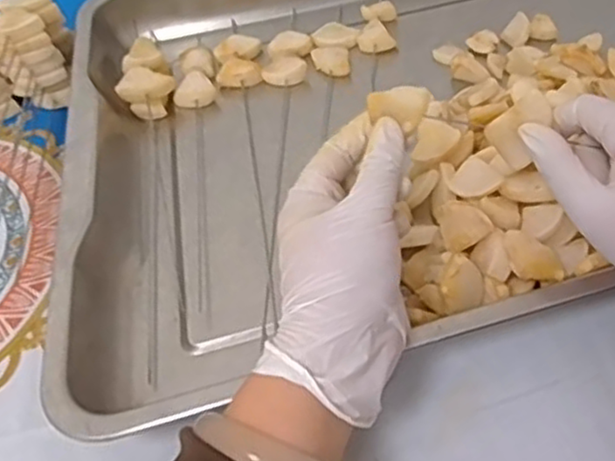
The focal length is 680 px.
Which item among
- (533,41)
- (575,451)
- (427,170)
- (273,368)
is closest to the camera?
(273,368)

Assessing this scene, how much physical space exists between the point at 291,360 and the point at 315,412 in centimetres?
2.4

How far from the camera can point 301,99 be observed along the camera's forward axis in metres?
0.56

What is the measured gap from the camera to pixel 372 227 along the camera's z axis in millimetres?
332

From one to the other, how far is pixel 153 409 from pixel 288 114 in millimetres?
256

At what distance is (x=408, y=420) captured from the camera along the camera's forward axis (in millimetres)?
391

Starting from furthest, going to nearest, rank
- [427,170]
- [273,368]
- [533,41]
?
[533,41]
[427,170]
[273,368]

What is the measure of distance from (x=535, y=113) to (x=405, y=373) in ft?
0.55

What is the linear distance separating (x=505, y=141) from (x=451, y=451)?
167mm

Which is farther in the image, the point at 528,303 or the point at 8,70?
the point at 8,70

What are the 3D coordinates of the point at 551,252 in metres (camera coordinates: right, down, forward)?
(0.142, 0.014, 0.386)

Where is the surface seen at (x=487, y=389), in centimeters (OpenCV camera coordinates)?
(10.2, 8.9, 39.0)

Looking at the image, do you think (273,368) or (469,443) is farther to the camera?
(469,443)

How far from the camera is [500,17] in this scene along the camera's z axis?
1.831 ft

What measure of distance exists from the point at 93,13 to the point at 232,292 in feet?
0.92

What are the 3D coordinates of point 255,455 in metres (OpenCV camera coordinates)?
(-0.019, 0.092, 0.313)

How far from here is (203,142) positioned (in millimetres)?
542

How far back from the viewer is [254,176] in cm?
51.4

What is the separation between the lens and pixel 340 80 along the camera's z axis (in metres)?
0.57

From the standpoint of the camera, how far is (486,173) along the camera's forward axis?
0.43 metres

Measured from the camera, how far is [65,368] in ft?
1.31

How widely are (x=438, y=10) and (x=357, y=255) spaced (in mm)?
349

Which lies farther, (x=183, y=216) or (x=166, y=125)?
(x=166, y=125)
